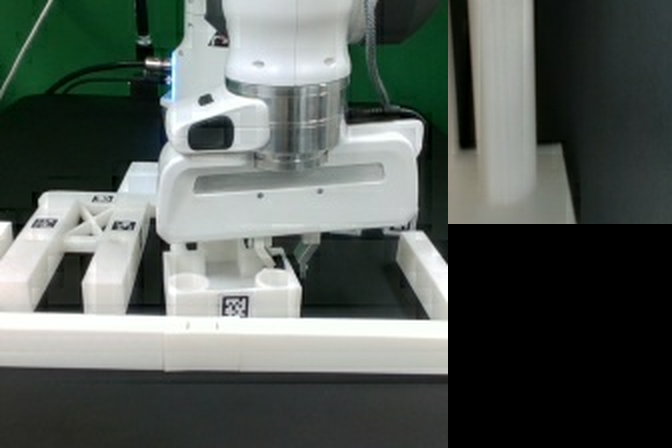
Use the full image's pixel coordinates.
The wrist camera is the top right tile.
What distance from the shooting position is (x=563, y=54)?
84 mm

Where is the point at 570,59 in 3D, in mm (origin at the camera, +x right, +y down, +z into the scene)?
(3, -9, 84)

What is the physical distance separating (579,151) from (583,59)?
0.016m

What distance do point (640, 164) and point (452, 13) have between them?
0.204ft

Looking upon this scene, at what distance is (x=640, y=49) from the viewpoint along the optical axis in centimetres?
8.6

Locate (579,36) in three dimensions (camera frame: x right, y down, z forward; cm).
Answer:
(0.6, -1.2, 8.4)

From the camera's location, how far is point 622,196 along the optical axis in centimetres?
9.3

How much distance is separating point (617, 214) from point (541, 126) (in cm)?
3.0

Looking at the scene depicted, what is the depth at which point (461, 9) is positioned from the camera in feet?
0.246

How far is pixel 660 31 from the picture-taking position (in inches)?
3.37

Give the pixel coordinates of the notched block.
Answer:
(507,221)

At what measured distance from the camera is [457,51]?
0.077m

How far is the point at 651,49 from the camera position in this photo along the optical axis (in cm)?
8.6

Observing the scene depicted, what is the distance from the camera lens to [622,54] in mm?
86
